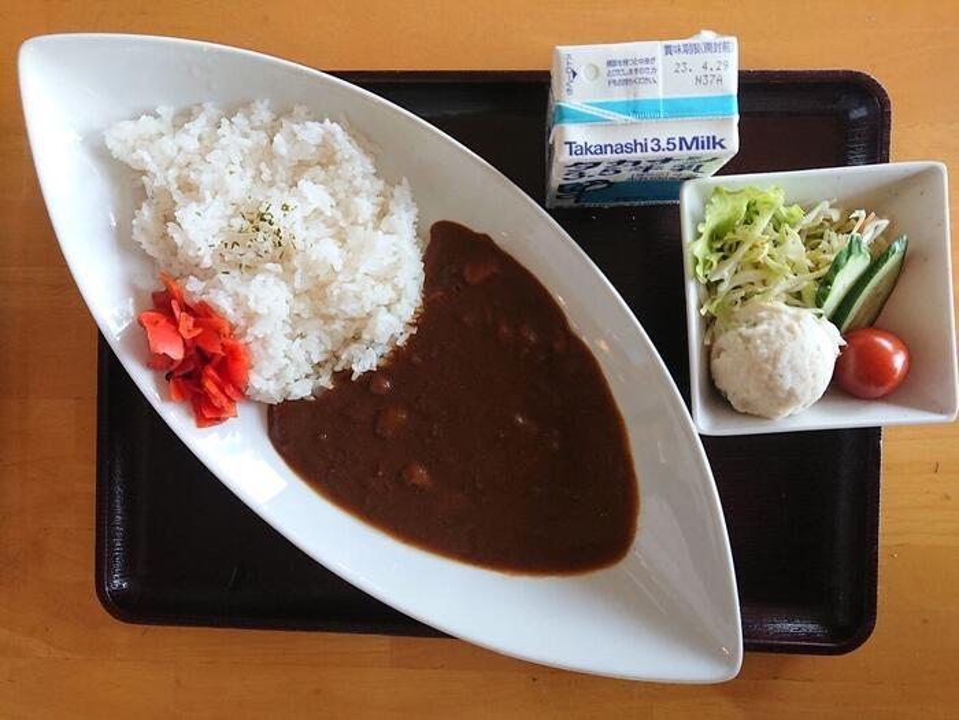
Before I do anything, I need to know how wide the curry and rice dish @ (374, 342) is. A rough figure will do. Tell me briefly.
About 142 mm across.
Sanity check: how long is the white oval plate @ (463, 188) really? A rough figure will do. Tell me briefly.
Probably 447 mm.
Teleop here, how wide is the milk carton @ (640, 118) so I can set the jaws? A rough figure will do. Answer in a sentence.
My estimate is 75 mm.
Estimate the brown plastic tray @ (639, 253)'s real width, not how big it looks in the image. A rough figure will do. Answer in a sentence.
That'd be about 446 mm.
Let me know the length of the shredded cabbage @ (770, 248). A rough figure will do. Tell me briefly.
93 mm, roughly.
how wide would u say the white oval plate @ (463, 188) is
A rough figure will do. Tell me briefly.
194 mm
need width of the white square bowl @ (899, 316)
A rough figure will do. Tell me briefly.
Approximately 146 mm.
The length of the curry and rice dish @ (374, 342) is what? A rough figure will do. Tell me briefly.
Looks like 322 mm.
